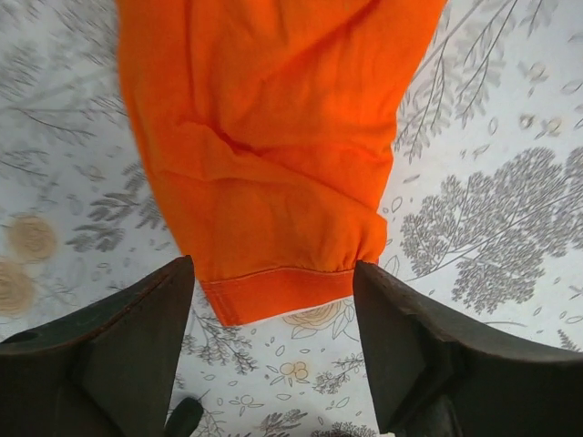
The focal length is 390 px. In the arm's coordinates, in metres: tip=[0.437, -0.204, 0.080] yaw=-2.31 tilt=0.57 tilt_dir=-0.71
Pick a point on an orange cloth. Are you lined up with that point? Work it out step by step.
Orange cloth: at (263, 81)
Spot straight below the gripper: (274, 237)
Offset right in the image ≈ -0.005 m
Offset up in the image ≈ 0.070 m
Image right, in the arm's axes = (cos(yaw), sin(yaw)) = (cos(-2.31), sin(-2.31)) = (-0.674, -0.739)
Image up, in the arm's axes = (-sin(yaw), cos(yaw)) = (0.739, -0.674)
Move = offset right × image right + offset up × image up = -0.005 × (-0.674, -0.739) + 0.070 × (0.739, -0.674) = (0.055, -0.043) m
Goal = tip + move = (0.437, -0.204) + (0.055, -0.043) = (0.492, -0.247) m
Length of the move = √(0.055² + (-0.043)²) = 0.070 m
Lined up (within 0.02 m)? 0.070 ≥ 0.02, so no
